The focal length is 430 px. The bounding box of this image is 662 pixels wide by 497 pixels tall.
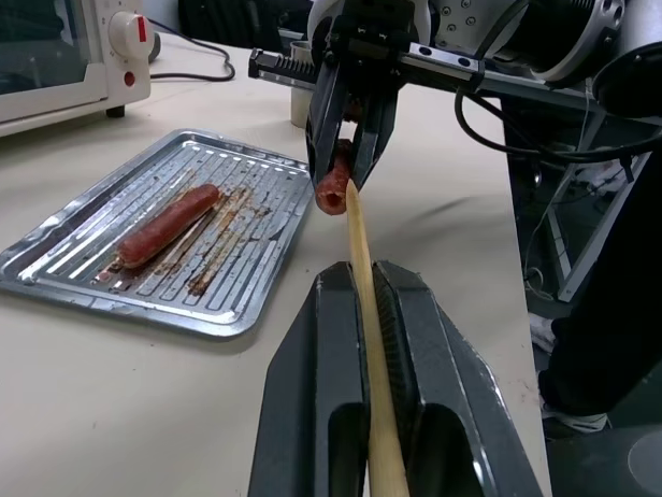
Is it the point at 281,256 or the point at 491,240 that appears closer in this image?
the point at 281,256

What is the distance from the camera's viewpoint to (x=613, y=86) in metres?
0.281

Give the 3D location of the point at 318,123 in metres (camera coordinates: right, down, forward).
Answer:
(-0.006, -0.059, 0.202)

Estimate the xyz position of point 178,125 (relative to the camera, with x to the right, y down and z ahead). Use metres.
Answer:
(-0.158, -0.128, 0.439)

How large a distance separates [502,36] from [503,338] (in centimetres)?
18.9

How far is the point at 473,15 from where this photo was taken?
0.257 metres

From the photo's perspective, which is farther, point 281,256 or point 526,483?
point 281,256

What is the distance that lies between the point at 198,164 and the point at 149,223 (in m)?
0.117

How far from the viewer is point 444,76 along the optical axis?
202 mm

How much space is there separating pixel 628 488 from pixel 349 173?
0.344 m

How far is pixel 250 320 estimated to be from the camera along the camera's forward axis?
20.9cm

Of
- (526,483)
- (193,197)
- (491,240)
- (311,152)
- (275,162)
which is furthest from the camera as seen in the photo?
(275,162)

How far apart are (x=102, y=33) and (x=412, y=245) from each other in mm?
319

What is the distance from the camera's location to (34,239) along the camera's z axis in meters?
0.236

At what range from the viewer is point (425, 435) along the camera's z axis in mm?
62

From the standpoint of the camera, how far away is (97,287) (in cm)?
21.7

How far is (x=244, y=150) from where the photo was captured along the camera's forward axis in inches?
15.10
